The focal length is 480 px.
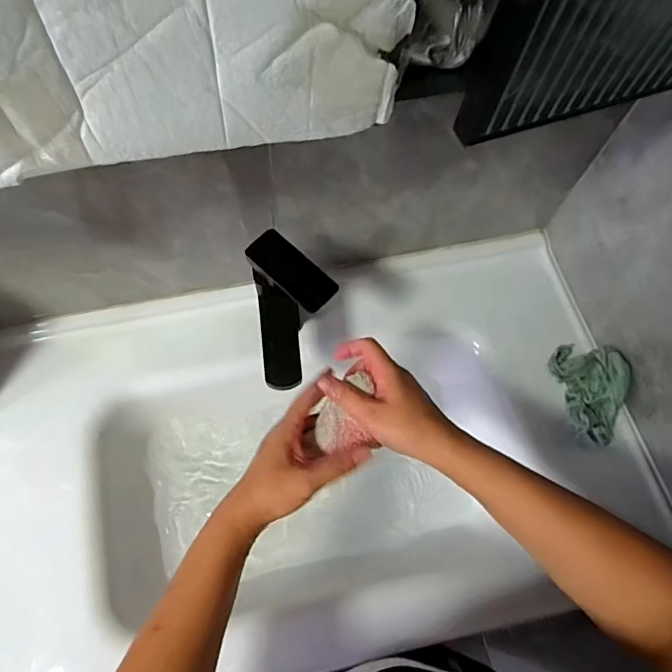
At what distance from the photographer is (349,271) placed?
687 mm

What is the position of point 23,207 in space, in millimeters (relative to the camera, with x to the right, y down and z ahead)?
(-298, -122, 445)

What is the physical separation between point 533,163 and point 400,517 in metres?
0.479

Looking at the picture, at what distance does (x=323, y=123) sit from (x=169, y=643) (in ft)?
1.220

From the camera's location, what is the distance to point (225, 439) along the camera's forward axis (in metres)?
0.671

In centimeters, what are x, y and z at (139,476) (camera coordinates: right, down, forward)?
(-25.9, 18.6, 60.2)

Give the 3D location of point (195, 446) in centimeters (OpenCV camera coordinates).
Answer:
(-20.1, 15.8, 66.0)

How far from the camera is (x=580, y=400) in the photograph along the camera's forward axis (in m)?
0.614

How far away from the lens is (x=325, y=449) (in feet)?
1.434

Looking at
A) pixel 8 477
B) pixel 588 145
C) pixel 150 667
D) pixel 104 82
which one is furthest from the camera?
pixel 588 145

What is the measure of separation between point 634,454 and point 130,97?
0.646 m

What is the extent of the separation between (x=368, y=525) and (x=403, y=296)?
1.044 feet

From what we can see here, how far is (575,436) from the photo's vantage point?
595 millimetres

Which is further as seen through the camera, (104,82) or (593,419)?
(593,419)

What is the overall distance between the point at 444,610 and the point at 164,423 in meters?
0.442

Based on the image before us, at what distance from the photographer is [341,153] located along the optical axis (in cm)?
50.0

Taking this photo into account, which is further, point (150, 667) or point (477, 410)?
point (477, 410)

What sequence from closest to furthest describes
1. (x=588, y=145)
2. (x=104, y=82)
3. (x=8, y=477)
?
(x=104, y=82), (x=8, y=477), (x=588, y=145)

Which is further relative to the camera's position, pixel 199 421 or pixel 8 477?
pixel 199 421

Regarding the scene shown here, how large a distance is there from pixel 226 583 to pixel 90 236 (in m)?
0.383

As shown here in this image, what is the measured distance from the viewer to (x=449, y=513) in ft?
2.091

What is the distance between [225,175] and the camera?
483 millimetres

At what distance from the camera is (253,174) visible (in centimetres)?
49.2
